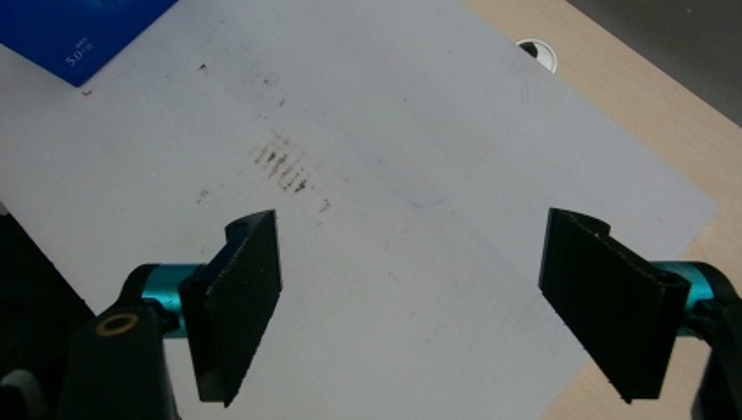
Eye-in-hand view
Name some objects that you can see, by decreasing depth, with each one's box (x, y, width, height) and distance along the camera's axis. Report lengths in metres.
1. white paper sheet: [0, 0, 714, 420]; 0.388 m
2. blue box: [0, 0, 177, 86]; 0.384 m

